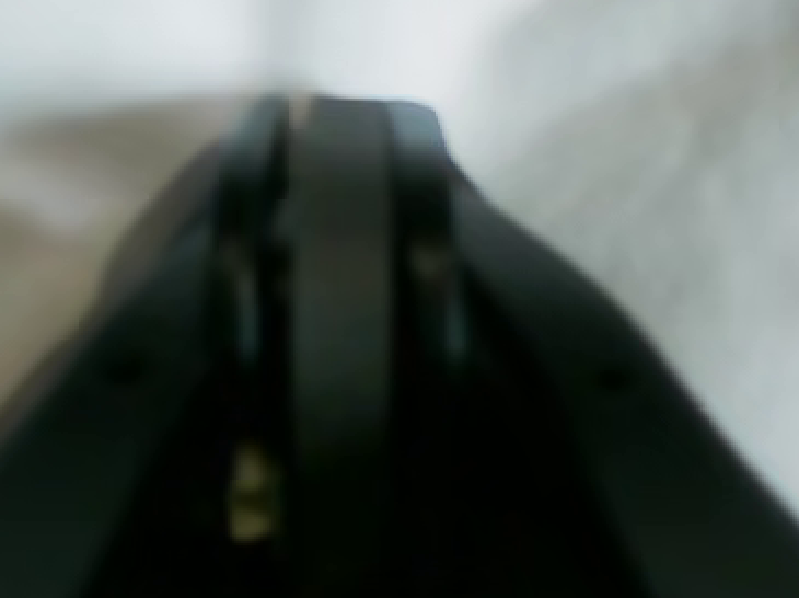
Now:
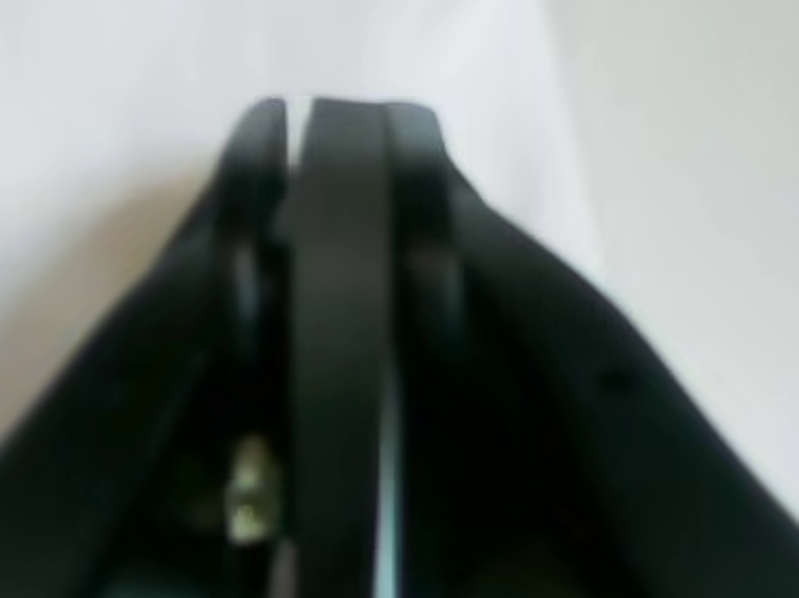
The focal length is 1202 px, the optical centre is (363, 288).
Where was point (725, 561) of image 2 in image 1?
on the gripper
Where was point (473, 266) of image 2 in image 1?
on the gripper
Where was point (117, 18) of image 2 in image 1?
out of view
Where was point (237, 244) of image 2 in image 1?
on the gripper
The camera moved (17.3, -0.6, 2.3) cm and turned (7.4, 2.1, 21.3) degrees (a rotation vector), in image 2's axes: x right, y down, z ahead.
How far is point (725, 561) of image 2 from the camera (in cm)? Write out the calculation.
Match in image 1: it moves with the camera, so can't triangulate
Estimated depth ≈ 6.6 cm
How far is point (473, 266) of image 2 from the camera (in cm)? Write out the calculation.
Match in image 1: it moves with the camera, so can't triangulate
Estimated depth ≈ 9.3 cm
